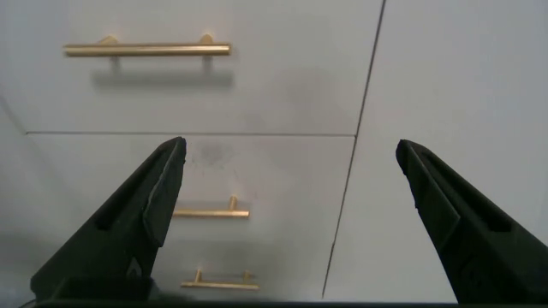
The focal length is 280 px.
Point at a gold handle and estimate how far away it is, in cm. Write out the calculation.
Location: (105, 48)
Edges: (63, 47), (230, 44)
Apparent size = sqrt((230 - 63)^2 + (47 - 44)^2) = 167 px
Actual size: about 13.4 cm
Distance from the camera = focal length * actual size / apparent size = 280 * 13.4 / 167 = 22.5 cm
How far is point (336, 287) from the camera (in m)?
0.588
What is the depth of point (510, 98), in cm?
28.8
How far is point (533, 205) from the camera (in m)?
0.405
